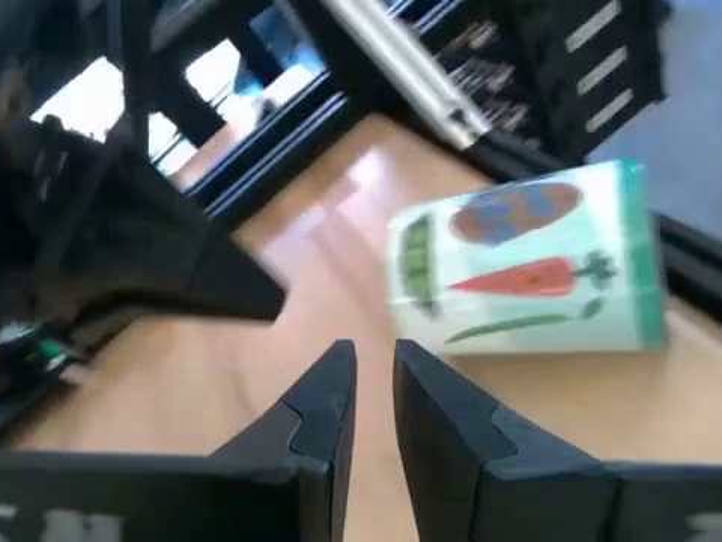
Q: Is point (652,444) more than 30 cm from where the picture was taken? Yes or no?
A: No
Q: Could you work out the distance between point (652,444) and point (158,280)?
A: Roughly 16.8 cm
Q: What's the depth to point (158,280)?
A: Roughly 15.4 cm
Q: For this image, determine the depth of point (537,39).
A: Roughly 39.4 cm
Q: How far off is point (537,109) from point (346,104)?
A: Roughly 16.8 cm
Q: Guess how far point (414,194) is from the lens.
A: Roughly 29.6 cm
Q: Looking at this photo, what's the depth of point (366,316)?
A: Roughly 25.9 cm
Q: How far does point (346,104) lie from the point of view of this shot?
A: Roughly 36.7 cm
